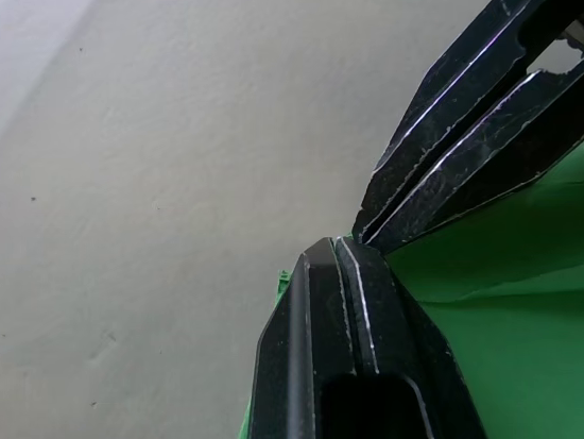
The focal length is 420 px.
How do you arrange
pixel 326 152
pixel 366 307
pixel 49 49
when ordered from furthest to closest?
pixel 49 49 > pixel 326 152 > pixel 366 307

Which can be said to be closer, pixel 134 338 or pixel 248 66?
pixel 134 338

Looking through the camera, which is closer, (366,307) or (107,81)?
(366,307)

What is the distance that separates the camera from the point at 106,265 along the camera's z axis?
109 millimetres

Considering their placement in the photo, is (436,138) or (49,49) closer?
(436,138)

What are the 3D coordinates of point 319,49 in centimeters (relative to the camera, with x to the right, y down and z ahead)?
(0.9, -5.4, 13.3)

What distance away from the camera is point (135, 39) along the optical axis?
144 mm

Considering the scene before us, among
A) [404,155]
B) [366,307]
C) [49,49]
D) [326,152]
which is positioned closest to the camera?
[366,307]

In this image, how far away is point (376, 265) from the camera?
80 millimetres

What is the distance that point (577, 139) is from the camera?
7.1 centimetres

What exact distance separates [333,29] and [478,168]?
0.082 m

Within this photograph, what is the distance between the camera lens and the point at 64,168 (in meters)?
0.124

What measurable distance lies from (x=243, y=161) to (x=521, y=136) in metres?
0.070

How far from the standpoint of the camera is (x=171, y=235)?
0.361ft

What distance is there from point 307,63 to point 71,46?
8.4 cm

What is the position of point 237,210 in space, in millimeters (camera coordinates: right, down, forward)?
(-14, -2, 111)

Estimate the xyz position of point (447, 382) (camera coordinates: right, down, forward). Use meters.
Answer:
(0.023, 0.024, 0.059)

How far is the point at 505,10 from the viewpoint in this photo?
0.258 ft

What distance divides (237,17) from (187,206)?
2.85 inches

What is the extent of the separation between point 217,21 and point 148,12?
26 mm

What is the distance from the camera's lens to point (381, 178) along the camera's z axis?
92 mm

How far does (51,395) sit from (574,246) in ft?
0.410

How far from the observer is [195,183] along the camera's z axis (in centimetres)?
11.6
